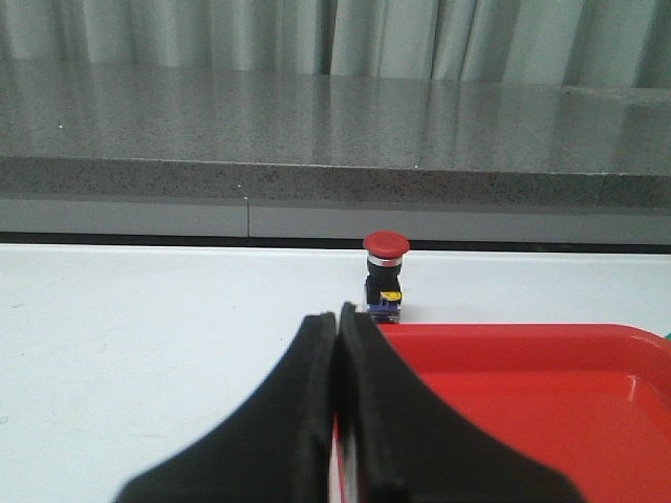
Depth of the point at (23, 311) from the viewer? approximately 44.3 cm
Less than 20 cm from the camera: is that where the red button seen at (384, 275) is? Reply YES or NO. NO
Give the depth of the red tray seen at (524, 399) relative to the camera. approximately 37.2 cm
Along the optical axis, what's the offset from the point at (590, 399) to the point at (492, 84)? approximately 66.1 cm
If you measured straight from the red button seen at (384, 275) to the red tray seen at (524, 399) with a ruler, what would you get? approximately 13.8 cm
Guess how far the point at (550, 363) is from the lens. approximately 39.6 cm
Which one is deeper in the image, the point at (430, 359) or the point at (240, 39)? the point at (240, 39)
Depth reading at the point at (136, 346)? approximately 41.0 cm
